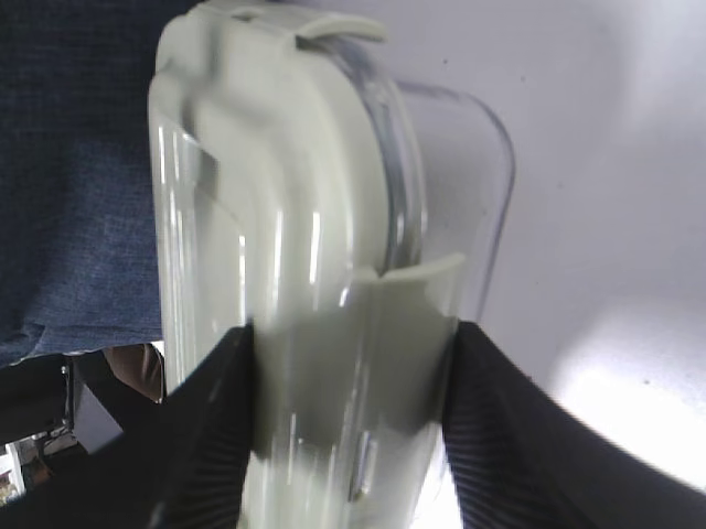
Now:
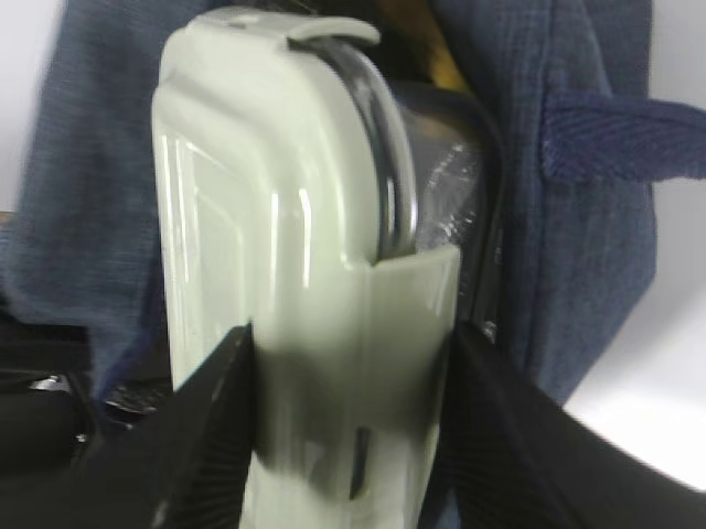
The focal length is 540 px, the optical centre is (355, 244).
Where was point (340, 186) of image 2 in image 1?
moved
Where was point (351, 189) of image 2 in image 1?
moved
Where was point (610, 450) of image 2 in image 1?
on the gripper
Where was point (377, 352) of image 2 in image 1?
moved
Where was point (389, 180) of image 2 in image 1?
moved
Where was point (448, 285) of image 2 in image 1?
moved
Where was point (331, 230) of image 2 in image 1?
moved
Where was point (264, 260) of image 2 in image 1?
moved
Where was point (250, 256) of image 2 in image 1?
moved
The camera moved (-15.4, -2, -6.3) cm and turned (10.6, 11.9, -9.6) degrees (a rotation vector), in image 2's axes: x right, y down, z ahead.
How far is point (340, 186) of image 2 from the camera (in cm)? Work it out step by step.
Same point in image 1: it moved, so can't triangulate
Estimated depth ≈ 8.4 cm
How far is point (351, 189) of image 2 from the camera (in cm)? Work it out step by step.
Same point in image 1: it moved, so can't triangulate
Estimated depth ≈ 8.4 cm
